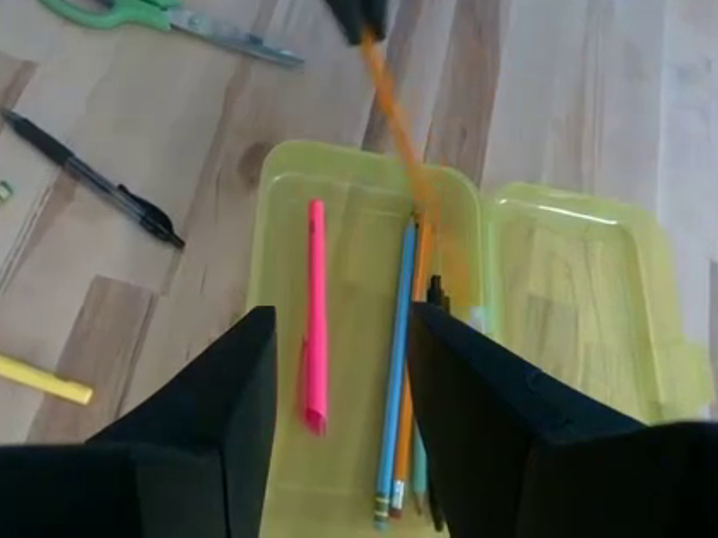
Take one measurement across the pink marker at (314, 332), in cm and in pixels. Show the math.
Physical span ≈ 13.6 cm
Opposite edges: (314, 200), (314, 432)
Apparent span = 432 − 200 = 232 px
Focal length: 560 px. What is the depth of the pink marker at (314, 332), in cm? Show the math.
Depth = focal length × physical span ÷ apparent span = 560 × 13.6 ÷ 232 = 32.8 cm
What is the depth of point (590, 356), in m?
0.35
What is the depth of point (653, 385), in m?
0.35
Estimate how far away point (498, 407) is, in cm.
6.5
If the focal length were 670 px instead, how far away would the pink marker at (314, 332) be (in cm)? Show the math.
Depth = focal length × physical span ÷ apparent span = 670 × 13.6 ÷ 232 = 39.3 cm
